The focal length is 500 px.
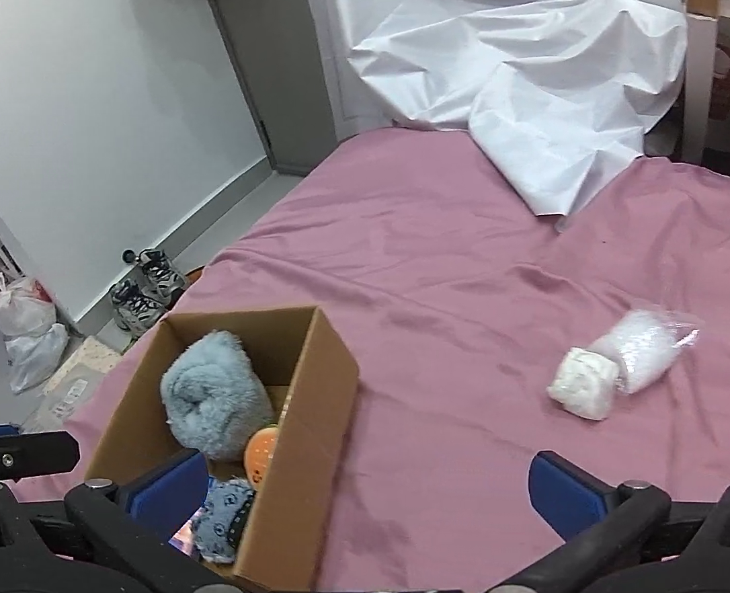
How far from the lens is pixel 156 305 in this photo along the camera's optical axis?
130.1cm

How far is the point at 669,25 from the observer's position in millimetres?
554

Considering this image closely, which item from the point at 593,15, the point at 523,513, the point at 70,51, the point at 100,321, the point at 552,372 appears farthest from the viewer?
the point at 100,321

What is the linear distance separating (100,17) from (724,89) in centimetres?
155.5

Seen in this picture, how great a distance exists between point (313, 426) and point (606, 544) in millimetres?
276

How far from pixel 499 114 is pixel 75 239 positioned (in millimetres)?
1253

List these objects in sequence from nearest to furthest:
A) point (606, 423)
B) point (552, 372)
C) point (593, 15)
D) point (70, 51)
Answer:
point (606, 423), point (552, 372), point (593, 15), point (70, 51)

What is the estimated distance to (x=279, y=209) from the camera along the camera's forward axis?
2.226 feet

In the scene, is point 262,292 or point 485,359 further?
point 262,292

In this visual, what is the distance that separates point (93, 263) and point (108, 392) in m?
1.083

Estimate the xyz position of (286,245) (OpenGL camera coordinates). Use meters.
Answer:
(-0.097, 0.063, -0.610)

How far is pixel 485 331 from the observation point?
42.5cm

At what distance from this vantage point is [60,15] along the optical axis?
107.3 cm

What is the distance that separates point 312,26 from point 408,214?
41.18 inches

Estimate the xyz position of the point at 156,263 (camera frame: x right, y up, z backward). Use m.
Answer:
(-0.612, 0.105, -1.390)

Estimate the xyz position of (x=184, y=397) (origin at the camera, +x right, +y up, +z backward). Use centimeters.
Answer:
(-14.1, -7.8, -37.0)

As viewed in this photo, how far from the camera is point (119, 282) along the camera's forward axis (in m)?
1.441

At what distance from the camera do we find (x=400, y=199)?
62.0 centimetres

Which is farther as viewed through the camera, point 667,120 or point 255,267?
point 667,120

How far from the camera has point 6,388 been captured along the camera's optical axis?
1315 millimetres

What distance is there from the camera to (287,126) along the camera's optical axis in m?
1.700

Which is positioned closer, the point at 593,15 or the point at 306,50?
the point at 593,15

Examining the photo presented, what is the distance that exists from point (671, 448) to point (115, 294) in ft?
4.484
